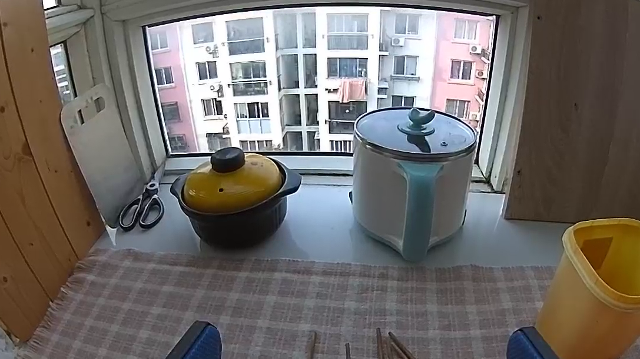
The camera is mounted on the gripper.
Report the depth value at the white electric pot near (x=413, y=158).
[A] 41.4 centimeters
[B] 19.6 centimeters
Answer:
A
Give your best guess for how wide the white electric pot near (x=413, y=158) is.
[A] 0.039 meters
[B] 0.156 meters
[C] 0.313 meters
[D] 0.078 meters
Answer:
B
